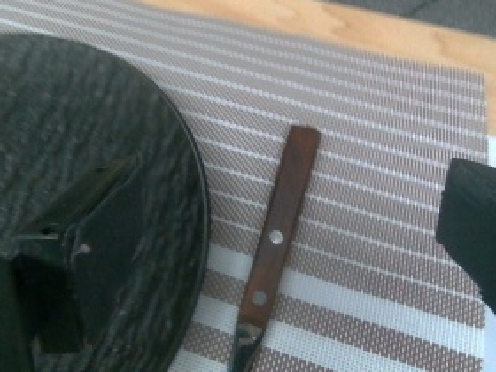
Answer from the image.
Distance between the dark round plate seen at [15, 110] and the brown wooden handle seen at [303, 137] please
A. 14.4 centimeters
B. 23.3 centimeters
A.

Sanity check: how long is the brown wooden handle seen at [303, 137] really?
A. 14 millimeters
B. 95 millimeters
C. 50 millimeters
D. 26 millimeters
B.

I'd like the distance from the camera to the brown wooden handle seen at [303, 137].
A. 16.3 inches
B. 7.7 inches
B.

